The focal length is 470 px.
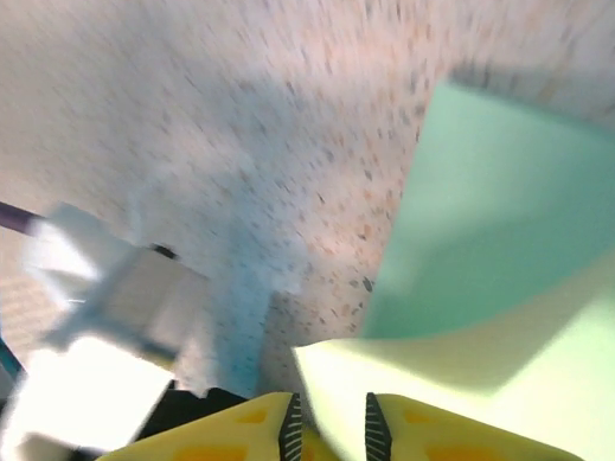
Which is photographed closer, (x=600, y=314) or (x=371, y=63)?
(x=600, y=314)

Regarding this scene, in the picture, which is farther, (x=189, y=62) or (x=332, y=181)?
(x=189, y=62)

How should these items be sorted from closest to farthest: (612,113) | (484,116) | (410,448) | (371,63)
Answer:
(410,448)
(612,113)
(484,116)
(371,63)

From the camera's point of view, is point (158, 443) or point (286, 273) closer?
point (158, 443)

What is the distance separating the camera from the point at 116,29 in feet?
0.825

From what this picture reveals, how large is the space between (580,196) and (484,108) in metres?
0.032

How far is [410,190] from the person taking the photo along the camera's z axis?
138 mm

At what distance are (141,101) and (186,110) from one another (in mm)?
43

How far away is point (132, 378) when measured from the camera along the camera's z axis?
0.116 meters

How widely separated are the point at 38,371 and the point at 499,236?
122 mm

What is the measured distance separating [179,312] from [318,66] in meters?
0.091

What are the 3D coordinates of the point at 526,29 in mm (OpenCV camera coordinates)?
(52, -48, 109)

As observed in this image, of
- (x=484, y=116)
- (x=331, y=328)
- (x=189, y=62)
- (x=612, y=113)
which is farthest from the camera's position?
(x=189, y=62)

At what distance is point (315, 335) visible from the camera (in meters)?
0.176

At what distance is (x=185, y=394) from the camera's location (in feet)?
0.558

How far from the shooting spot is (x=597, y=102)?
10.0cm

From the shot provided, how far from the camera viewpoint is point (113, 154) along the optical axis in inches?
10.91

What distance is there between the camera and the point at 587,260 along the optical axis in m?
0.106

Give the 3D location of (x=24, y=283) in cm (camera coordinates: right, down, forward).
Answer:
(-27.6, 5.2, 45.8)

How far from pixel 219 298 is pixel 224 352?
0.027 metres

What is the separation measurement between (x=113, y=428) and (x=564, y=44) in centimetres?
14.7

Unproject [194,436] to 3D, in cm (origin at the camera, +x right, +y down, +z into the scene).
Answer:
(-1.7, 3.2, 7.1)

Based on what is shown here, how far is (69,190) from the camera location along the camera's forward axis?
33.6cm
